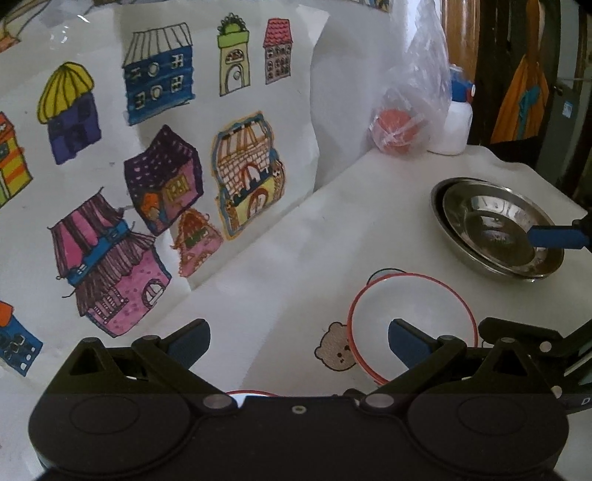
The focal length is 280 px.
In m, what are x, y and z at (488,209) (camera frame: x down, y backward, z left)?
(-0.056, -0.278, -0.232)

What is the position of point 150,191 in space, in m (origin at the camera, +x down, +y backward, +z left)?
(-0.043, -0.164, 0.100)

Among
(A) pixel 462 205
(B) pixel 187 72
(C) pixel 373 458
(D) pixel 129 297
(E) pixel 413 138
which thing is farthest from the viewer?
(E) pixel 413 138

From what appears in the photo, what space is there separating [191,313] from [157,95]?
0.17m

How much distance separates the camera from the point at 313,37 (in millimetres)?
207

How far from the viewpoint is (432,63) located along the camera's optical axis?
276mm

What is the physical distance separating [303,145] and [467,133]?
32.1 cm

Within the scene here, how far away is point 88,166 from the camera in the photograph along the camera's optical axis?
0.12 meters

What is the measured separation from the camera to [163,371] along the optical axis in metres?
0.07

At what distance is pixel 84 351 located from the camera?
7.0 centimetres

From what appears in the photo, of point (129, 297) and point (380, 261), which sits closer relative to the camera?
point (129, 297)

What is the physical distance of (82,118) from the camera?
0.10 meters

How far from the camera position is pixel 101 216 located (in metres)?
0.14

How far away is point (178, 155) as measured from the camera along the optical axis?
0.568 feet

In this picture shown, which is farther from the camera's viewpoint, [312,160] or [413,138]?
[413,138]

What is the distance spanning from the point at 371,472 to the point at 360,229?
0.848ft

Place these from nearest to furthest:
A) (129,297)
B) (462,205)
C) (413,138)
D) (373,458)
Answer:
1. (373,458)
2. (129,297)
3. (462,205)
4. (413,138)

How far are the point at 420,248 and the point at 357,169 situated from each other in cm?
16.4

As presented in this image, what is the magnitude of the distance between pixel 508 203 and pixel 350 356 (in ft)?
0.91

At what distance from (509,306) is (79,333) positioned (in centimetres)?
36.0

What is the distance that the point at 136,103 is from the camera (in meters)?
0.13

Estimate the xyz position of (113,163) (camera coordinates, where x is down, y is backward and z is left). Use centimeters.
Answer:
(-5.5, -13.3, 11.2)

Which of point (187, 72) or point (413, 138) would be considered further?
point (413, 138)
